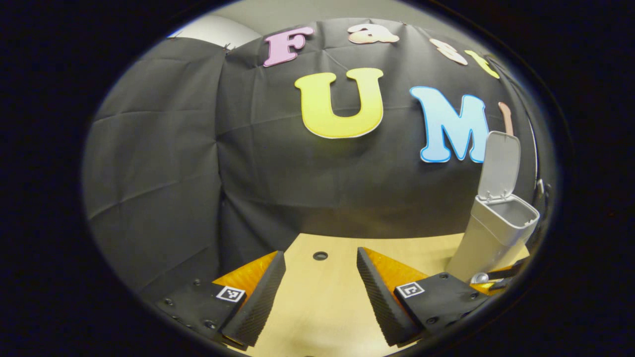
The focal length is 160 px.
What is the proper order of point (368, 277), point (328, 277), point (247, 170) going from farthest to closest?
point (247, 170) > point (328, 277) > point (368, 277)

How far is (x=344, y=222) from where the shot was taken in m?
0.66

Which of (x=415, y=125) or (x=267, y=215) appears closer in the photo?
(x=415, y=125)

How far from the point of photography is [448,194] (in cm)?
50.2

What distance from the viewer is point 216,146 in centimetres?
78.3

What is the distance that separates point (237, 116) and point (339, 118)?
551 mm

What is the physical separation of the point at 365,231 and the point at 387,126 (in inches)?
19.80

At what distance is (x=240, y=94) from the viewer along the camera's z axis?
685 millimetres

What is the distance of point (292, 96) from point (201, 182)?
675mm

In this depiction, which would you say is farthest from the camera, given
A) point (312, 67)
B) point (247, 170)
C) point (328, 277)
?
point (247, 170)

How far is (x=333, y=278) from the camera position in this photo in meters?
0.45

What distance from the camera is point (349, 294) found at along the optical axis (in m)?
0.37

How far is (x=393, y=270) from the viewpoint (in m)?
0.09

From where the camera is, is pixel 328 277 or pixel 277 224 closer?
pixel 328 277

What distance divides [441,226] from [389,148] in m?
0.47

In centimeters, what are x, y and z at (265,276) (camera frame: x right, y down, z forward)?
(-3.8, 7.9, 9.4)

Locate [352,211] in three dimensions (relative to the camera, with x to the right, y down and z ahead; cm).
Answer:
(14.8, 13.6, 63.9)

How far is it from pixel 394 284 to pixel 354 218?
59.1 centimetres

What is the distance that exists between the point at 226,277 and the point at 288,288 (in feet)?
1.46

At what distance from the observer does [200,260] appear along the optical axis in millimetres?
585

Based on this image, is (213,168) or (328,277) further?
(213,168)

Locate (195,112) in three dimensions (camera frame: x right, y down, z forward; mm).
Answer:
(-659, -434, 586)

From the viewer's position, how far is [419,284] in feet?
0.20
